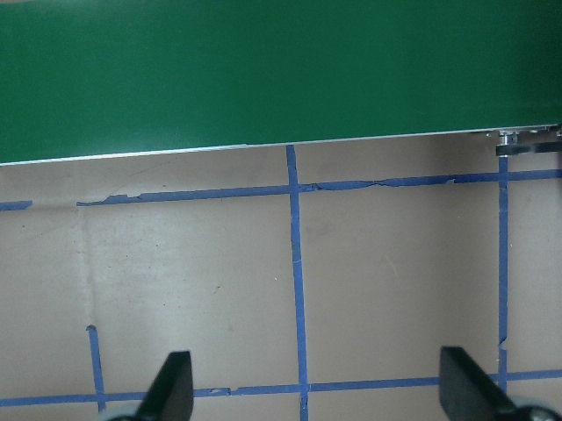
### What is the distance between the camera and the spot at pixel (x=485, y=344)?
480 mm.

### depth from camera for the spot at pixel (x=234, y=326)
480 mm.

### Along the viewing direction, how far away is the spot at pixel (x=385, y=37)?
375 mm.

